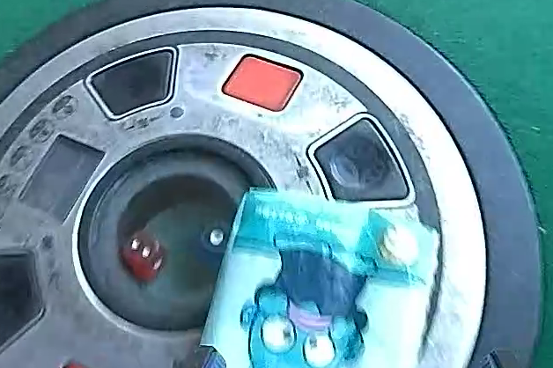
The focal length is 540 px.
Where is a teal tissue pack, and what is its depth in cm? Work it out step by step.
Location: (320, 306)
Edge pixels: (207, 322), (416, 363)
Span in the image = √((416 − 207)² + (363 − 322)²) = 213 px
Real span ≈ 5.5 cm
Depth = focal length × real span / span in the image = 540 × 5.5 / 213 = 13.9 cm
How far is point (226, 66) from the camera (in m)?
0.18
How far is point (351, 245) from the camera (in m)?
0.14
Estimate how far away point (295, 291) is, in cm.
13.9
